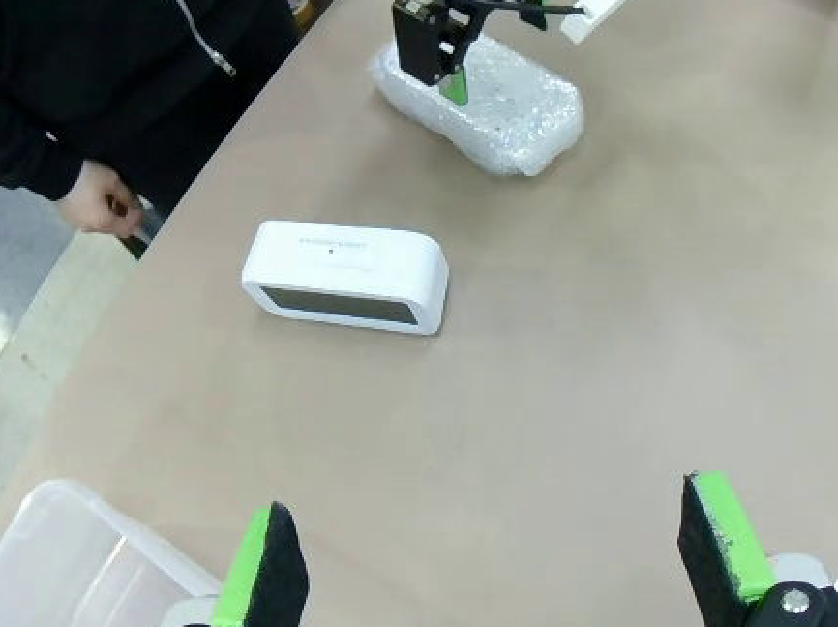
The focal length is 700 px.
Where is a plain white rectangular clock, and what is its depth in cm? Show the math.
Position in the image: (343, 275)
Opposite edges: (245, 261), (445, 287)
Size in the image = √((445 - 245)² + (287 - 261)²) = 202 px
Actual size ≈ 13.8 cm
Depth = focal length × actual size / size in the image = 700 × 13.8 / 202 = 47.8 cm
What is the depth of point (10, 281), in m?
1.717
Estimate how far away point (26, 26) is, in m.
0.515
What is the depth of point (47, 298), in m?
1.671
